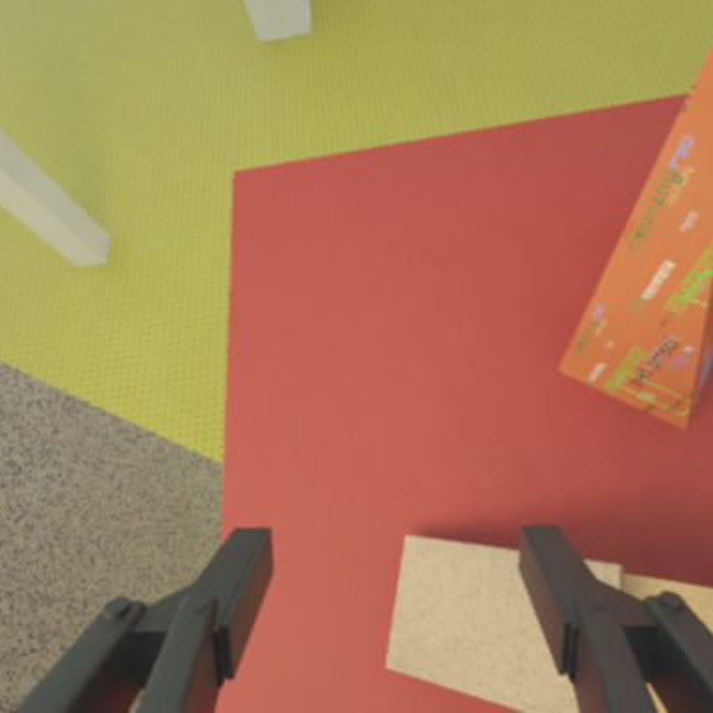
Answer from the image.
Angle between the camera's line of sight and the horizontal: 64 deg
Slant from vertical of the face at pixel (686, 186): 0 deg
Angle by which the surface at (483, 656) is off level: 26 deg
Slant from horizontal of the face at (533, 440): 0 deg
